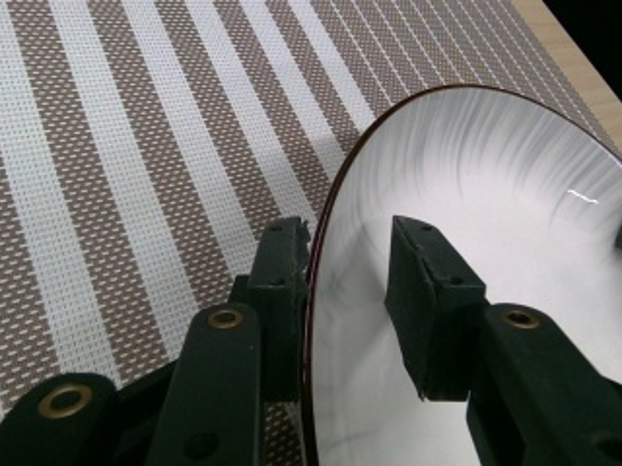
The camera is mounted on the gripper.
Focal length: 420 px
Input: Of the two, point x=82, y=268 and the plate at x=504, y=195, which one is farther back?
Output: Probably the plate at x=504, y=195.
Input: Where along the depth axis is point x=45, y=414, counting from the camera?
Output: 5.3 centimeters, roughly.
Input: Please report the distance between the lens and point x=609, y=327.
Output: Close to 15.6 centimeters.
